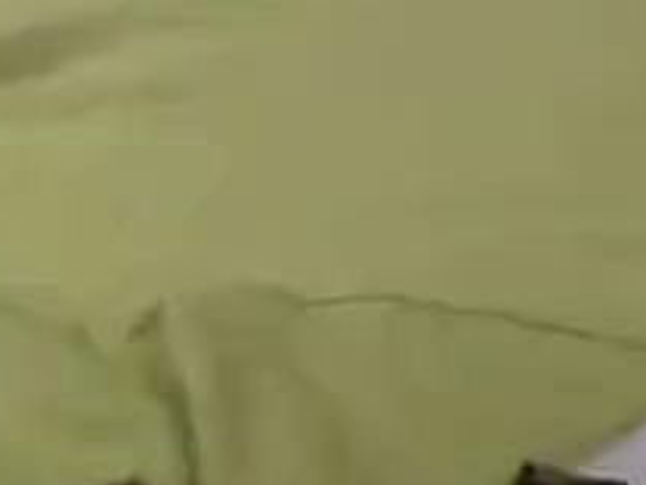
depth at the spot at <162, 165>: 36.2 cm.
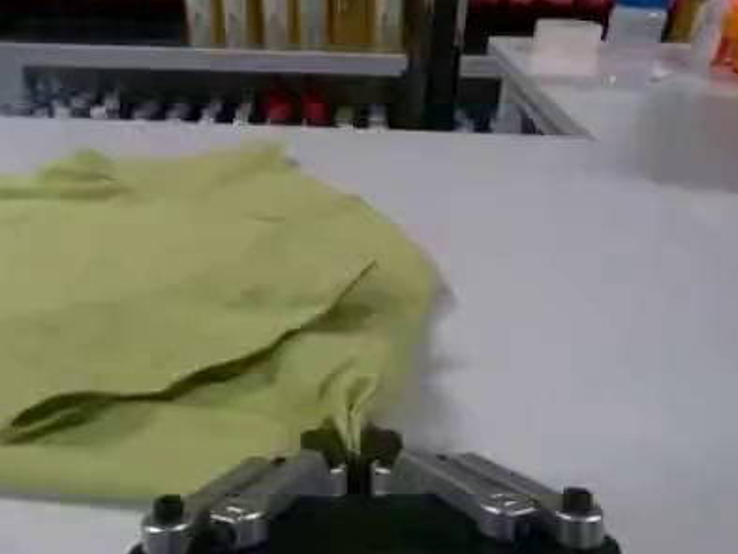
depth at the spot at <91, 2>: 115.8 cm.
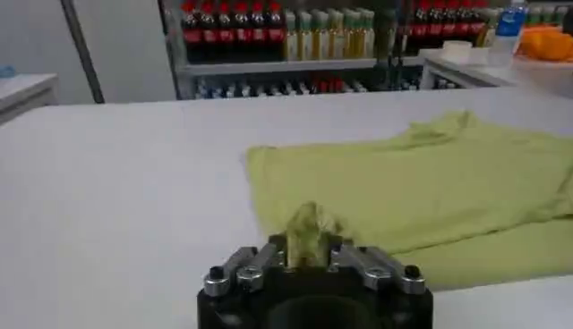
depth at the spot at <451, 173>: 38.1 cm.
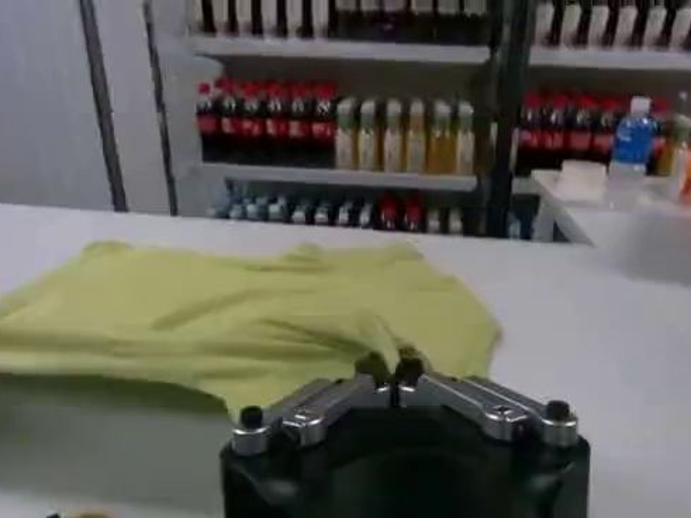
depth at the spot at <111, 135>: 213.0 cm.
